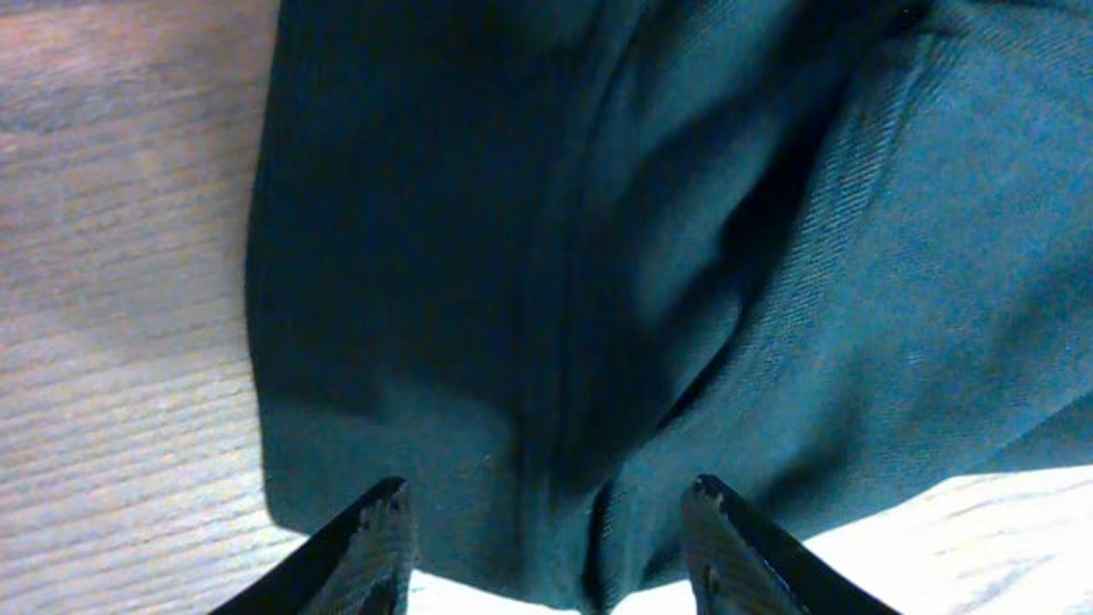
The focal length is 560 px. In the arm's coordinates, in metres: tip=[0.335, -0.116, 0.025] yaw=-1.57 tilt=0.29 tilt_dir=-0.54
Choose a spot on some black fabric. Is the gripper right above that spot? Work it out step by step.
Black fabric: at (673, 238)
Going straight down, the gripper lands at: (523, 423)
Error right in the image: about 0.033 m
Error up in the image: about 0.042 m
Image right, in the arm's axes = (cos(yaw), sin(yaw)) = (cos(-1.57), sin(-1.57)) = (0.001, -1.000)
Image up, in the arm's axes = (-sin(yaw), cos(yaw)) = (1.000, 0.001)
Move = error right * image right + error up * image up = 0.033 * (0.001, -1.000) + 0.042 * (1.000, 0.001) = (0.042, -0.033) m
Goal = tip + move = (0.335, -0.116) + (0.042, -0.033) = (0.377, -0.149) m
Length of the move = sqrt(0.042^2 + (-0.033)^2) = 0.053 m
Lined up (within 0.02 m)? 0.053 >= 0.02, so no
